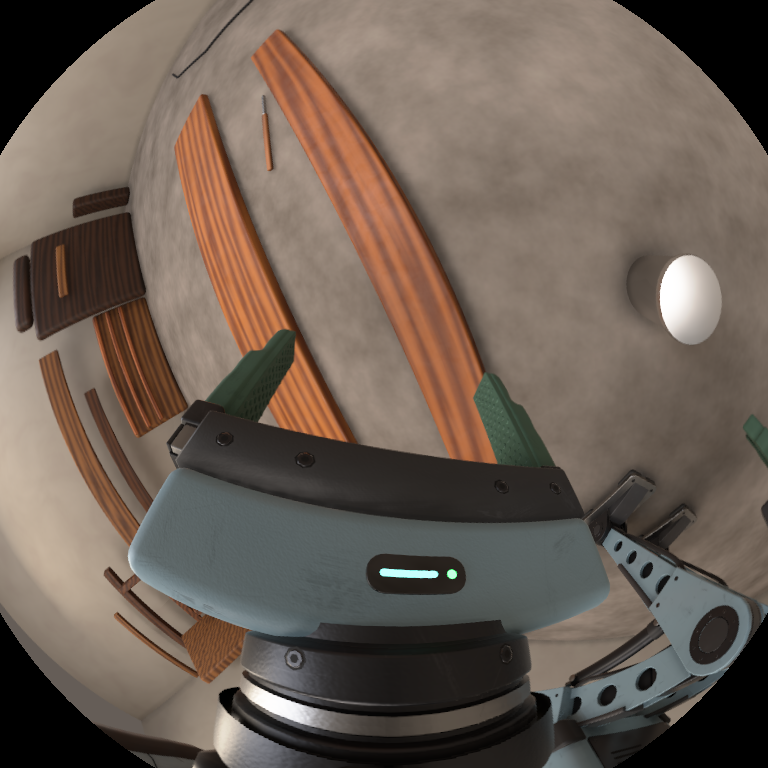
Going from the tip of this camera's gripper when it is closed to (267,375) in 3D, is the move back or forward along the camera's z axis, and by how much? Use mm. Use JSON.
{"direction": "back", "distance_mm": 44}

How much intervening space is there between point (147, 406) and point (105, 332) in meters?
0.64

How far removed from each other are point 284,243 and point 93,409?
1829 mm

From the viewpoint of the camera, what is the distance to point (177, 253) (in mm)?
883

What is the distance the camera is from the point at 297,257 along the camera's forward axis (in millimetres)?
566

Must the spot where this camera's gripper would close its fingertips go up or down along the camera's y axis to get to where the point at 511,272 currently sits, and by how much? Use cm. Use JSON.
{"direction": "up", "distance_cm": 16.7}

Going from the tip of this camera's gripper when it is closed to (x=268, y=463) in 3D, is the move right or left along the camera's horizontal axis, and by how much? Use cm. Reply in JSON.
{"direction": "left", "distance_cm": 2.9}

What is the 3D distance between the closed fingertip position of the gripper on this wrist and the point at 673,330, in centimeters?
33.1

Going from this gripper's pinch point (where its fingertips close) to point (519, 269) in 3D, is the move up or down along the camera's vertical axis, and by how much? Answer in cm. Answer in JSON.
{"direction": "up", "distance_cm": 17.0}

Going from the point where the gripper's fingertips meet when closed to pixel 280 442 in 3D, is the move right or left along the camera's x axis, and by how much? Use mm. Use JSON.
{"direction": "left", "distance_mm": 28}

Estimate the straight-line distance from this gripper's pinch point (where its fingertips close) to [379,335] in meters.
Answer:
0.41

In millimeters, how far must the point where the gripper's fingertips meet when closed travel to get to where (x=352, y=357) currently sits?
467

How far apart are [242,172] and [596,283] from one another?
888mm

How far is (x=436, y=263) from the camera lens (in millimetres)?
400

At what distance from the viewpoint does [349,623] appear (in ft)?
0.10

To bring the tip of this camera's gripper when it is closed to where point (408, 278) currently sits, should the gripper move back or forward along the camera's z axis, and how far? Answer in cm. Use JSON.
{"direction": "forward", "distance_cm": 28.1}

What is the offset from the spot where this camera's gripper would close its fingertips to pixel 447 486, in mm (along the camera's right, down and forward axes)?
(12, 35, -92)

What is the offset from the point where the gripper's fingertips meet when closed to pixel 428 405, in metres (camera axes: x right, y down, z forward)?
(0.084, 0.053, 0.373)

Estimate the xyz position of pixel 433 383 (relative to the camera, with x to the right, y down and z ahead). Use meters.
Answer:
(0.092, -0.001, 0.497)

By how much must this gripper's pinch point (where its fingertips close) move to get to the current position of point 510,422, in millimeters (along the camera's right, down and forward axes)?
(55, 28, -37)
